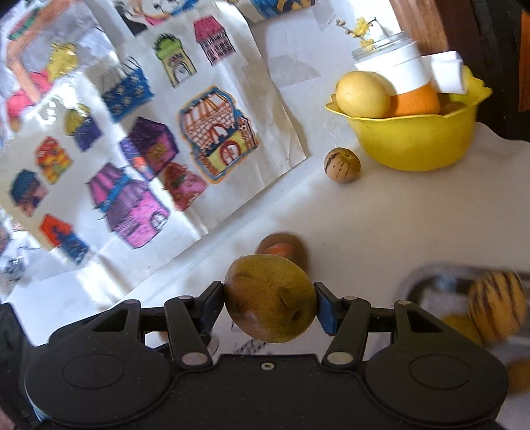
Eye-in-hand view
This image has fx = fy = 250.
How wide should I open the fingers to get around the brownish-green fruit near (269,294), in mm?

about 46 mm

How far back from the lens is the yellow bowl, in mm?

about 217 mm

